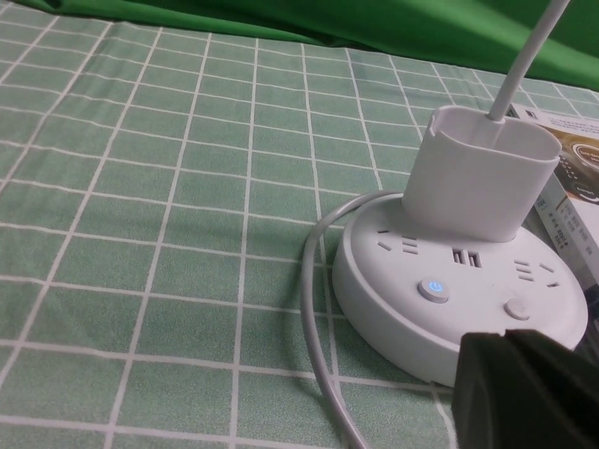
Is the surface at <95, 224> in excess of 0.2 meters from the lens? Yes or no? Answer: Yes
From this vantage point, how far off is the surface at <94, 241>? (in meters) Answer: About 0.327 meters
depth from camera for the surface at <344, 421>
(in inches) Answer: About 10.1 inches
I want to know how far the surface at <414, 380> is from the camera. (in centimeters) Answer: About 28.5 centimeters
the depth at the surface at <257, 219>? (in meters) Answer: About 0.370 meters
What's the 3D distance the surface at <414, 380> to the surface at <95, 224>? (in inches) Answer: About 8.0 inches
